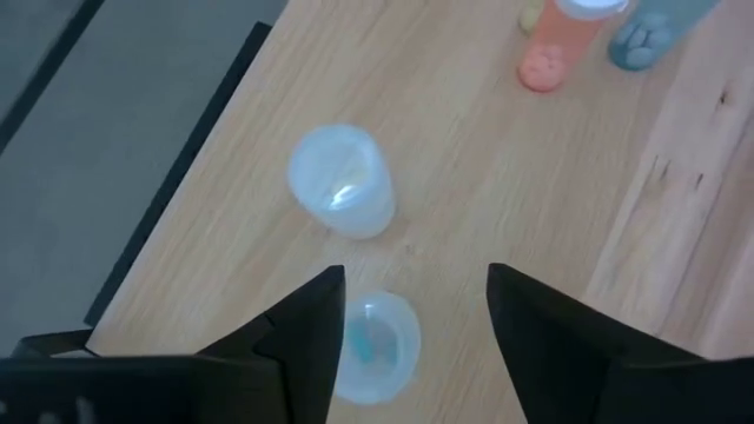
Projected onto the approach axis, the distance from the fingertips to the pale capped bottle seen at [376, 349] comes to 4.1 centimetres.
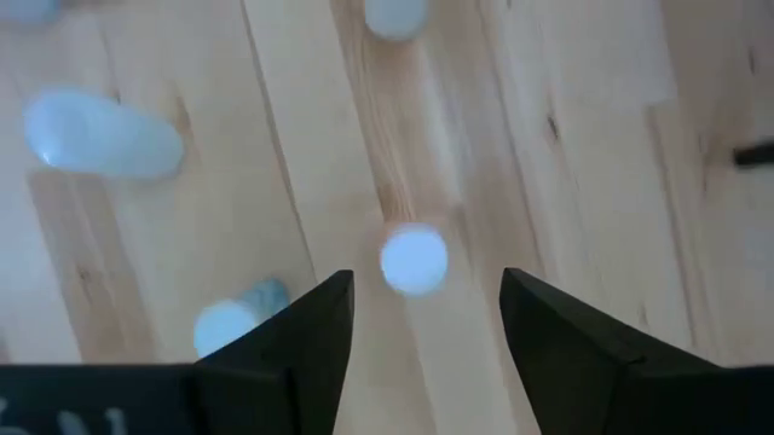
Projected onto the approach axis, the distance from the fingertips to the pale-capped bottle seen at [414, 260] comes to 4.4 centimetres.
